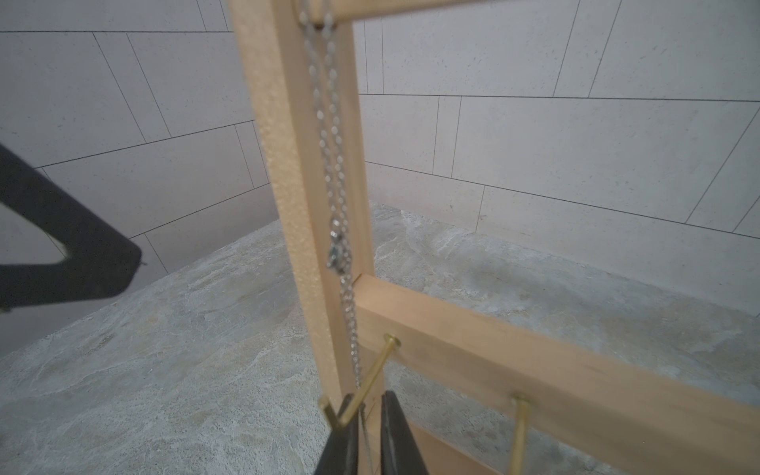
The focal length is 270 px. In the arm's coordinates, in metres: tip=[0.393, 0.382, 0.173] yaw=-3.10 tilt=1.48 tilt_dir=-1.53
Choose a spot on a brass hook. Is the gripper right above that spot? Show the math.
Brass hook: at (370, 376)
Where the gripper would land: (369, 404)
Offset right in the picture ≈ 0.001 m
Offset up in the picture ≈ 0.000 m
Picture right, in the arm's axes = (cos(yaw), sin(yaw)) = (cos(-3.10), sin(-3.10)) = (-0.999, -0.042)
Picture up, in the arm's axes = (-sin(yaw), cos(yaw)) = (0.042, -0.999)
Move = offset right · picture right + offset up · picture up = 0.001 · (-0.999, -0.042) + 0.000 · (0.042, -0.999) = (-0.001, 0.000) m
Goal = tip + move = (0.393, 0.382) + (-0.001, 0.000) = (0.392, 0.382) m
Length of the move = √((-0.001)² + 0.000²) = 0.001 m
Lined up (within 0.02 m)? 0.001 < 0.02, so yes
